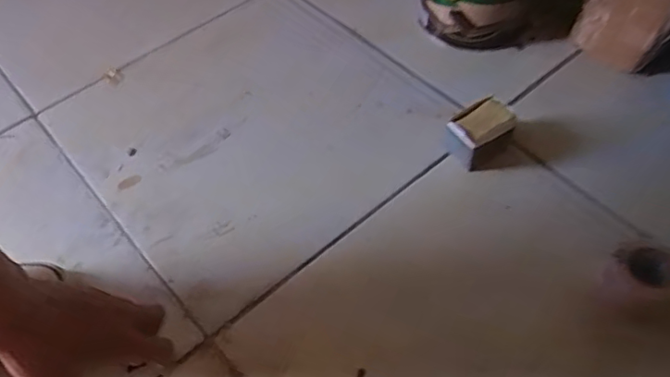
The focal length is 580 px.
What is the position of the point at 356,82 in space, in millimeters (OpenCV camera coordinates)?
(28, -138, 755)

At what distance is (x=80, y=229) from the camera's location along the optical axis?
0.627m

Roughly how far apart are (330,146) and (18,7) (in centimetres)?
56.8

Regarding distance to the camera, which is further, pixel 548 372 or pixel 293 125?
pixel 293 125

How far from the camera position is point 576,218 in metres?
0.612

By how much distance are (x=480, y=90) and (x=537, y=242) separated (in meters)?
0.228

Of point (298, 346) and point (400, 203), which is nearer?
point (298, 346)

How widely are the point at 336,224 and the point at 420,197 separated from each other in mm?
97

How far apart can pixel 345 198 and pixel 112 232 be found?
25.6 cm

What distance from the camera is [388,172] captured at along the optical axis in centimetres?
65.5

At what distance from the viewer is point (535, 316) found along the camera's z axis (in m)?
0.556

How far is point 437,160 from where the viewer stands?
2.181 feet

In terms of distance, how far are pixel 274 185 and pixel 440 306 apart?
0.225m

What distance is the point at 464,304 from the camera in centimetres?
57.0

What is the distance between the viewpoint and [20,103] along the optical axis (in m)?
0.752

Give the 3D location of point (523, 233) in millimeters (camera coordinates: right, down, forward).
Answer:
(197, 47, 606)

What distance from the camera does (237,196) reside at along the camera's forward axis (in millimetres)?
645

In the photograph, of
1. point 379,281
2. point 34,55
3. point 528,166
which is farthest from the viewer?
point 34,55

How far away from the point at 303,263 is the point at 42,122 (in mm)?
395

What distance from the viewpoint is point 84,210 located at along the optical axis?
25.40 inches

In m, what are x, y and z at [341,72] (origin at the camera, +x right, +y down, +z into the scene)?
(0.008, -0.154, 0.769)

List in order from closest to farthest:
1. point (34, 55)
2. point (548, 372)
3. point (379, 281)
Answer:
point (548, 372) → point (379, 281) → point (34, 55)

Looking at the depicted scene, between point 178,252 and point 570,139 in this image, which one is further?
point 570,139
